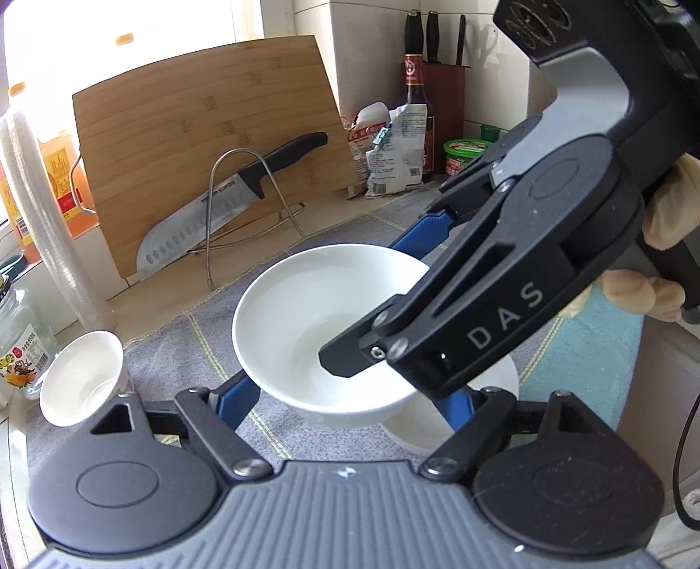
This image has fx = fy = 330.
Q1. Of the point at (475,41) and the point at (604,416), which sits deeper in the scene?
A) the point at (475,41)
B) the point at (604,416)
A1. A)

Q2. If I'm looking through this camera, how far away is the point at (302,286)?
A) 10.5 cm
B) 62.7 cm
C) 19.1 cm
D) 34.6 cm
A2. C)

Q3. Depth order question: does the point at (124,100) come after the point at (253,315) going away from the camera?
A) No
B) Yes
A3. B)

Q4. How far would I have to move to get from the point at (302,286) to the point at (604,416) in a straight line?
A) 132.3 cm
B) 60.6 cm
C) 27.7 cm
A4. C)

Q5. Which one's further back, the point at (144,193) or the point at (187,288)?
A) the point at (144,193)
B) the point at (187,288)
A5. B)

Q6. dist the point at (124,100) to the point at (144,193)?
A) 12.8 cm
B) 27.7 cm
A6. A)

